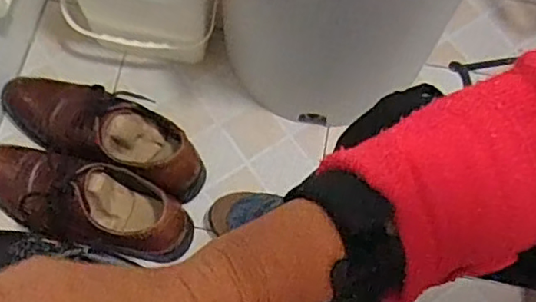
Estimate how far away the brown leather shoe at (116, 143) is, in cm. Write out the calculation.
Opposite edges: (2, 88), (206, 171)
True size across the line of sight ≈ 27.3 cm
Apparent size = √((206 − 2)² + (171 − 88)²) = 220 px
Focal length ≈ 610 px
Depth = focal length × true size ÷ apparent size = 610 × 27.3 ÷ 220 = 75.7 cm
